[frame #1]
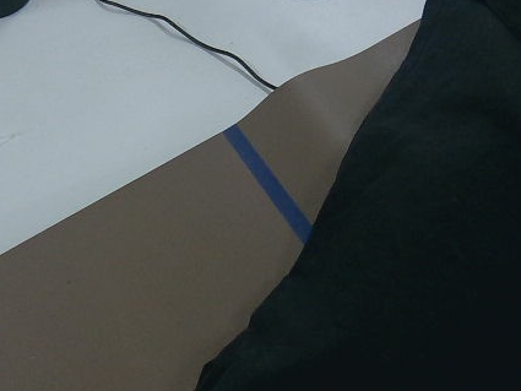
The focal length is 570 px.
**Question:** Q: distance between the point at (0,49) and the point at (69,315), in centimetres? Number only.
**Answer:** 39.4

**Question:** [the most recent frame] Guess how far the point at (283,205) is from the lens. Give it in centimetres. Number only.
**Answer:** 32.9

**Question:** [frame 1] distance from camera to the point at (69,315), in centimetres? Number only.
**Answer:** 31.3

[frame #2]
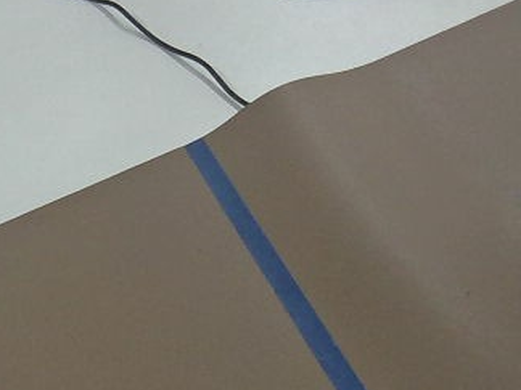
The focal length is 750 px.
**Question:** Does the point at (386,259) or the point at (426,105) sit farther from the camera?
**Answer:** point at (426,105)

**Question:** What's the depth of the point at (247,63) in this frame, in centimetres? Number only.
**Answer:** 55.4

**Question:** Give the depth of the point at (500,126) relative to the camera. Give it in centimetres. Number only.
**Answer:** 37.1

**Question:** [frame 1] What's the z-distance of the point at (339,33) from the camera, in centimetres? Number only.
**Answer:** 53.4

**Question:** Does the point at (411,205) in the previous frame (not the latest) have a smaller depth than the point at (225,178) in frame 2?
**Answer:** Yes.

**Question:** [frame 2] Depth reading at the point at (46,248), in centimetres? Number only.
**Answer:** 33.8

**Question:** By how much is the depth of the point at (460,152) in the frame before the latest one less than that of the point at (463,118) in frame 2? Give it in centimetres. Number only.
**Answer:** 7.0

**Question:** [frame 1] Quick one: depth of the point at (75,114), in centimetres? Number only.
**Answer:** 52.8

